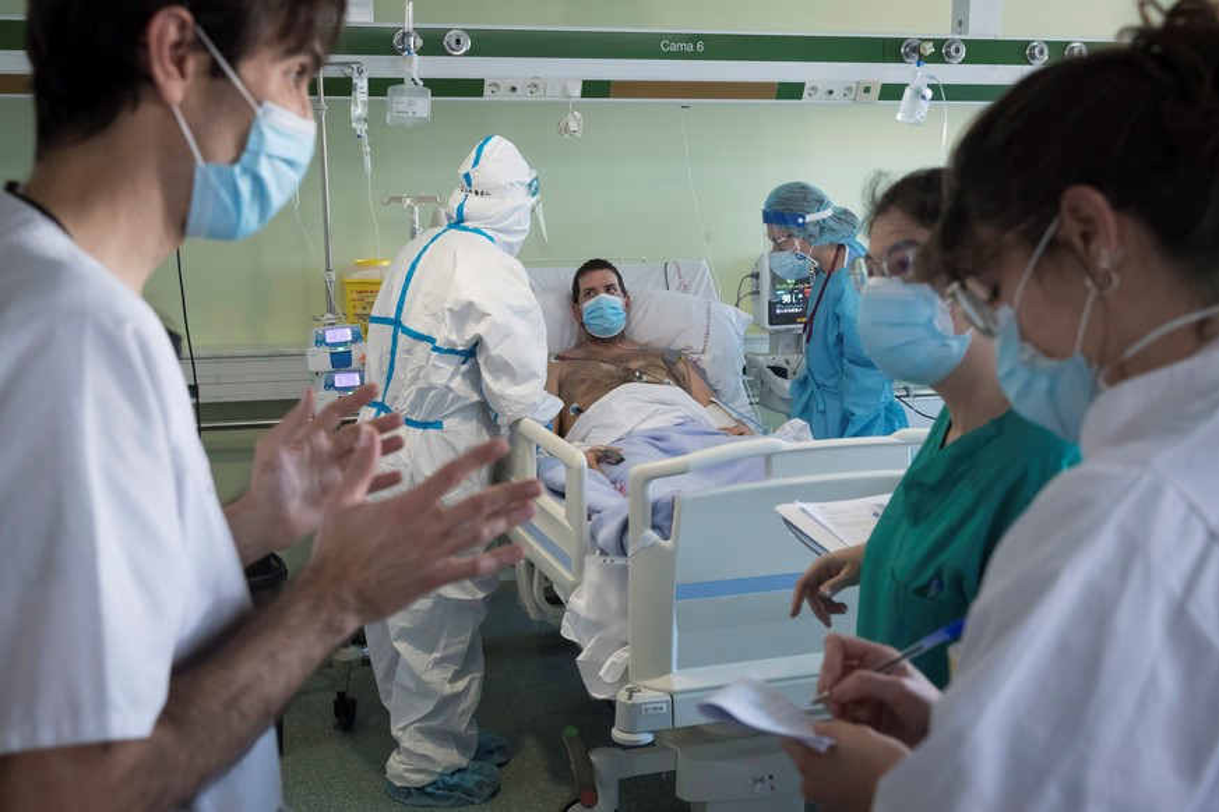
dist the blue face mask at (1039, 371) to the pen at (912, 652)?
Just about 0.236m.

dist the spot at (965, 482) to the spot at (1126, 670)?
Just about 0.360m.

dist the spot at (38, 417) to the spot at (1183, 161)?
Just about 0.760m.

Which is the closer of the two, the blue face mask at (1039, 371) or the spot at (965, 482)?
Should be the blue face mask at (1039, 371).

Depth estimate for the pen at (912, 652), please.
That's 1.208m.

Please tell me the depth of the spot at (1126, 670) as seen from the camera.
It's 1.004m away.

